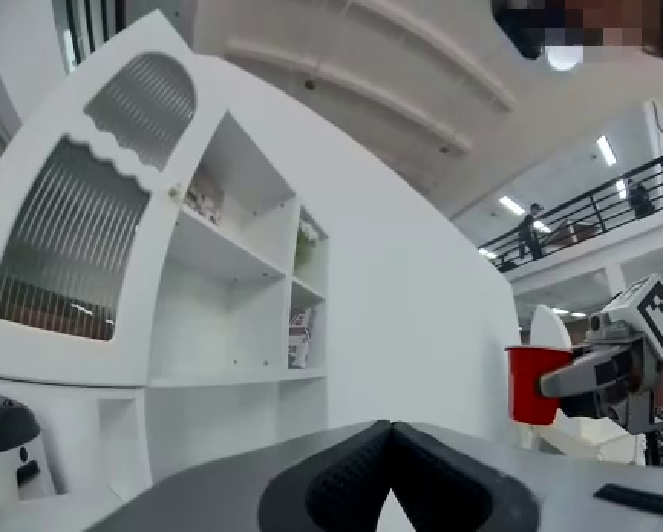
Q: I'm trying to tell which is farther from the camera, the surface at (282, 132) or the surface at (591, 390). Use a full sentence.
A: Of the surface at (282, 132) and the surface at (591, 390), the one farther from the camera is the surface at (282, 132).
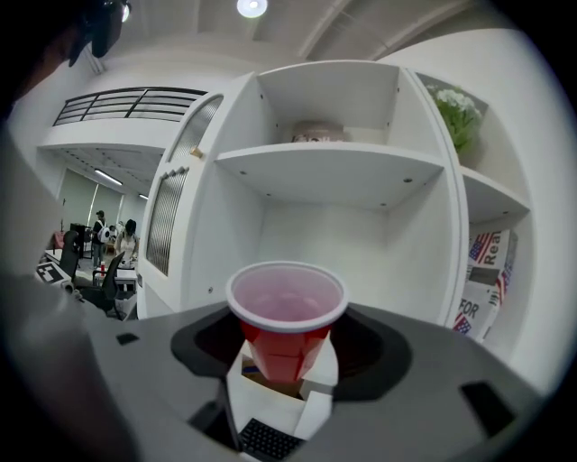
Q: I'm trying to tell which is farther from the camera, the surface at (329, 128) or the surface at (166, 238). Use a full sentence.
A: Of the surface at (329, 128) and the surface at (166, 238), the one farther from the camera is the surface at (329, 128).
